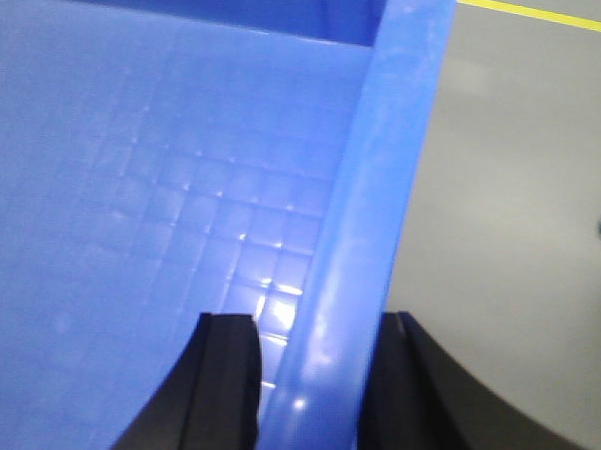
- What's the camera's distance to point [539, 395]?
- It's roughly 1048mm from the lens.
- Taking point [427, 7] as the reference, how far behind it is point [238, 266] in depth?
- The gap is 71mm.
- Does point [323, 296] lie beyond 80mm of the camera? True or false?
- true
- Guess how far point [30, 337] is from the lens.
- I'd say 261mm.
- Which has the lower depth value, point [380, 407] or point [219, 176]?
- It's point [380, 407].
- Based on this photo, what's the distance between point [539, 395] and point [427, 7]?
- Straight line: 1062mm.
